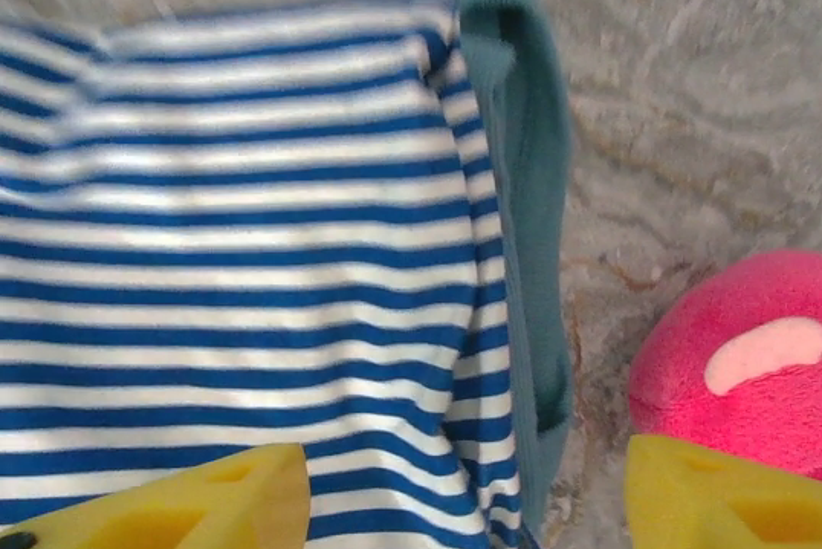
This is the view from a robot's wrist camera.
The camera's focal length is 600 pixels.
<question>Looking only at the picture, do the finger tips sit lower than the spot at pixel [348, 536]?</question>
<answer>no</answer>
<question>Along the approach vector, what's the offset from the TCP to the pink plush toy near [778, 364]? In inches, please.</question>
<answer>2.1</answer>
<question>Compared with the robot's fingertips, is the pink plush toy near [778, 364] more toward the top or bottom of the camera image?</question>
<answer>top</answer>
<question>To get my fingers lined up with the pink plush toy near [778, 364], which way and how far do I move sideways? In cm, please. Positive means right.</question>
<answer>+7.9</answer>
